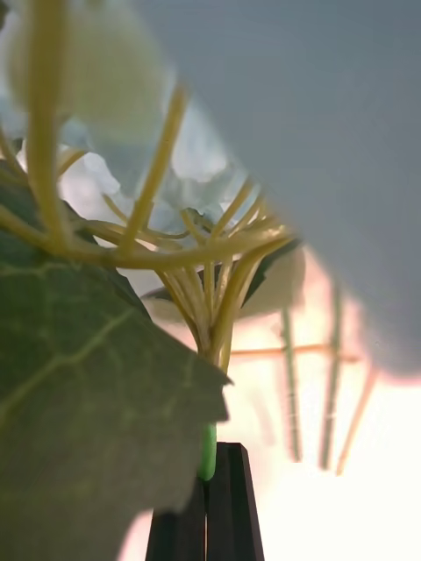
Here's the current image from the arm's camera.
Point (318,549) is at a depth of 11.8 inches.
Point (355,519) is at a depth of 12.3 inches.
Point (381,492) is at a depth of 12.6 inches.
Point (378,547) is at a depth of 12.9 inches.
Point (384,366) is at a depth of 11.9 inches.
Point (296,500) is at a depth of 11.2 inches.
